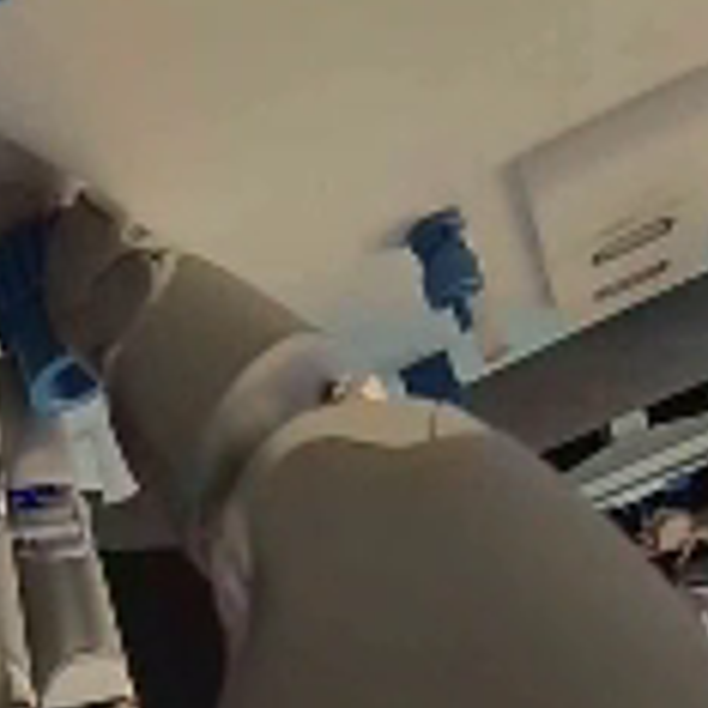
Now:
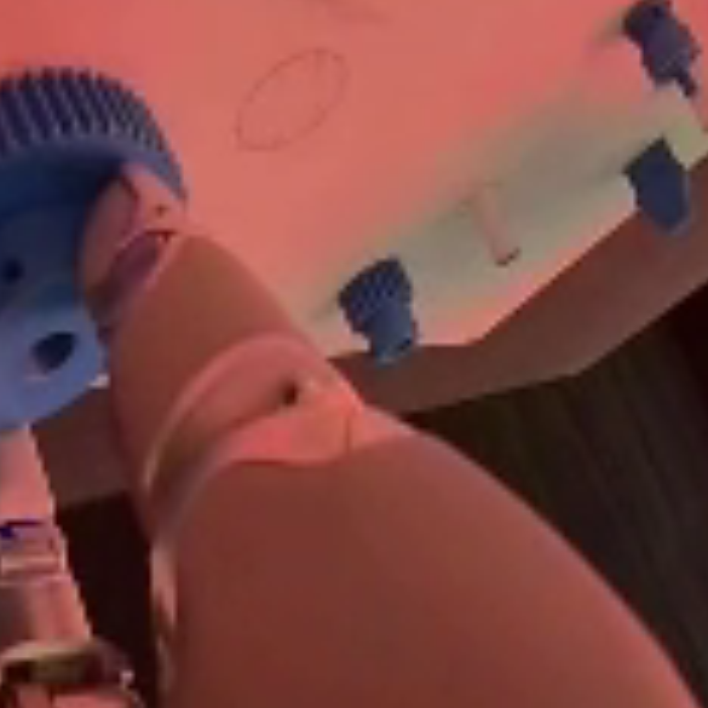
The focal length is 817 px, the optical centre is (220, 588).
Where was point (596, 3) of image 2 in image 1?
[375, 206]
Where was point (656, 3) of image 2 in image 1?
[445, 222]
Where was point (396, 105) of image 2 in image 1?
hidden
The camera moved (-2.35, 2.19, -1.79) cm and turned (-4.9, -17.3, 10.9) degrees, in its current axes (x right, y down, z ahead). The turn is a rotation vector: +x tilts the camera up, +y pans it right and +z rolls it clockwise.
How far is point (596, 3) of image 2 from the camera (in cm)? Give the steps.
In image 1: (375, 206)
Lens distortion: too large to triangulate
Estimated depth ≈ 15.1 cm
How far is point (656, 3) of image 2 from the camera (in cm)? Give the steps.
In image 1: (445, 222)
Lens distortion: too large to triangulate
Estimated depth ≈ 15.8 cm
